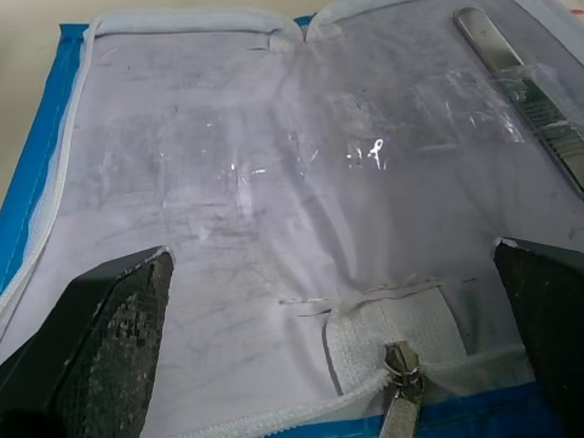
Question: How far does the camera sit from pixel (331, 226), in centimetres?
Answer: 11.6 centimetres

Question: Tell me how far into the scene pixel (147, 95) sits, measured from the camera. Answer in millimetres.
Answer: 158 millimetres

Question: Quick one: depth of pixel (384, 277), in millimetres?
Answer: 106 millimetres

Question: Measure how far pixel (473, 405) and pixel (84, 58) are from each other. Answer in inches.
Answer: 6.7 inches

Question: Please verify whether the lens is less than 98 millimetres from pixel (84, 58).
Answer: no

